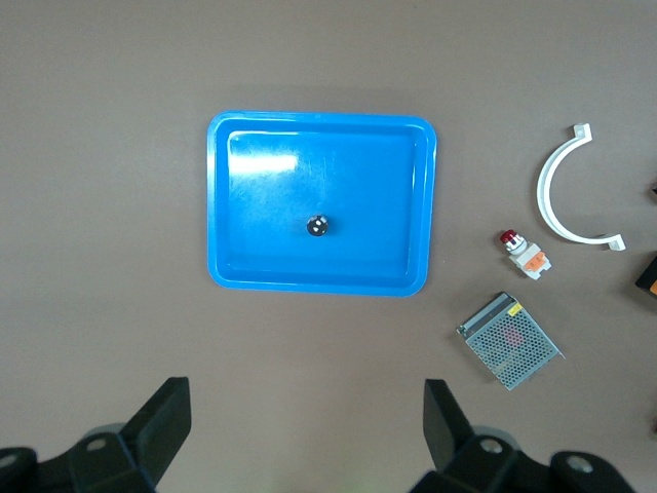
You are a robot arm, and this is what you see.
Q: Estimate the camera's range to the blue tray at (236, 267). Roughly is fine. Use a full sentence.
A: The camera is separated from the blue tray at (236, 267) by 25 in.
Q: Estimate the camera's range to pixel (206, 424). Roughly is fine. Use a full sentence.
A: The camera is separated from pixel (206, 424) by 26 in.
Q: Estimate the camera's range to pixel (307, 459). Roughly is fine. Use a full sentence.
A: The camera is separated from pixel (307, 459) by 27 in.
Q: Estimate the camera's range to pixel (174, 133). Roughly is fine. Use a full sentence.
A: The camera is separated from pixel (174, 133) by 24 in.
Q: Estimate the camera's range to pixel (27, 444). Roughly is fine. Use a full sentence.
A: The camera is separated from pixel (27, 444) by 27 in.
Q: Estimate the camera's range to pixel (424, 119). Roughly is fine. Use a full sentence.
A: The camera is separated from pixel (424, 119) by 22 in.
